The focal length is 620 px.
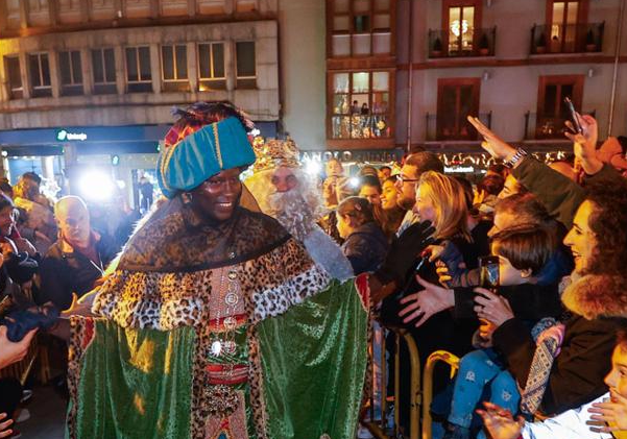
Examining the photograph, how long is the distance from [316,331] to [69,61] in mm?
27434

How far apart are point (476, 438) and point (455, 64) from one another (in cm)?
2328

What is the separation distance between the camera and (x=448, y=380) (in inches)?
176

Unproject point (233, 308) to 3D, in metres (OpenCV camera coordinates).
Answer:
(-0.38, 0.42, 2.85)

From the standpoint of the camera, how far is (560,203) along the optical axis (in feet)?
14.1

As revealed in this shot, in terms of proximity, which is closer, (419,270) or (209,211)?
(209,211)

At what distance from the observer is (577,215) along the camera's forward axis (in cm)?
325

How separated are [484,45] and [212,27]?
10665 mm

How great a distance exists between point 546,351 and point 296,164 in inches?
74.7

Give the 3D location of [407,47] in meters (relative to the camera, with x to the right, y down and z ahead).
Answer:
(3.61, -6.58, 25.66)

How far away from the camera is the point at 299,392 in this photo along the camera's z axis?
116 inches

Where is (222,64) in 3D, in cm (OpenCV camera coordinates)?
(-375, -616, 2599)

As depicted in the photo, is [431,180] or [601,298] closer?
[601,298]

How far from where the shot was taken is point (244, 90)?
25.9m

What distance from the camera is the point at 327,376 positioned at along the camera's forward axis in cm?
304

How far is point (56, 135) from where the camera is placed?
26908 mm

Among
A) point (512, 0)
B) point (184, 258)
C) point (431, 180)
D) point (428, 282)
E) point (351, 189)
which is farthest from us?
point (512, 0)

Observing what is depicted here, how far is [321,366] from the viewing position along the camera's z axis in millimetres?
3018

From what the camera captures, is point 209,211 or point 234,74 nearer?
point 209,211

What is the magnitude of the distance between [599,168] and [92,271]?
4.60 metres

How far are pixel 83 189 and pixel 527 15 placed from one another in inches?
714

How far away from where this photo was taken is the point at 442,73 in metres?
25.7

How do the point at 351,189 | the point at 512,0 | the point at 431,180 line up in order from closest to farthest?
the point at 431,180 < the point at 351,189 < the point at 512,0
